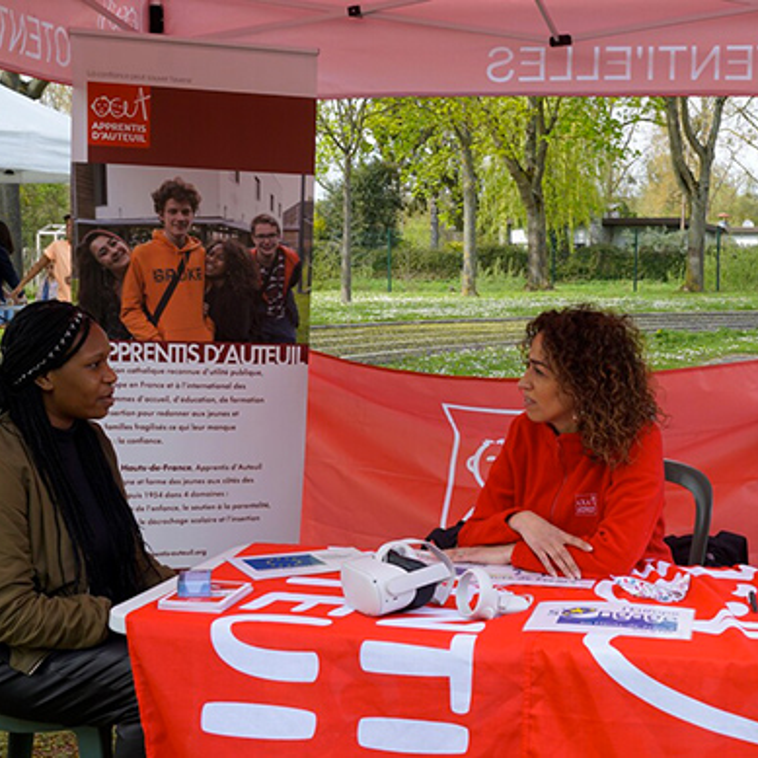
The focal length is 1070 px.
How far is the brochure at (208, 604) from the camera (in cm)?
201.8
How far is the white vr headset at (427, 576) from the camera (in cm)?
197.9
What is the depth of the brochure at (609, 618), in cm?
196.8
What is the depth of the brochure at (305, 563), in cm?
237.3
